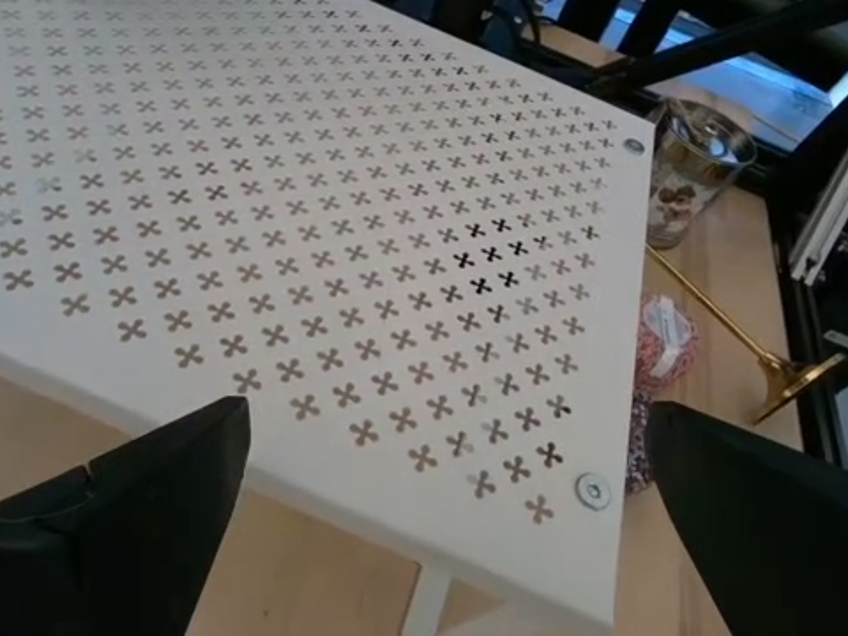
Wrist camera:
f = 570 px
- For the next grasp on the gold candle stick holder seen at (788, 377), shift left or shift right? Format: JSON
- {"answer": "right"}
- From the fingertips, how far forward (along the gripper axis) is the gold candle stick holder (mm)? Format: JSON
- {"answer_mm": 234}
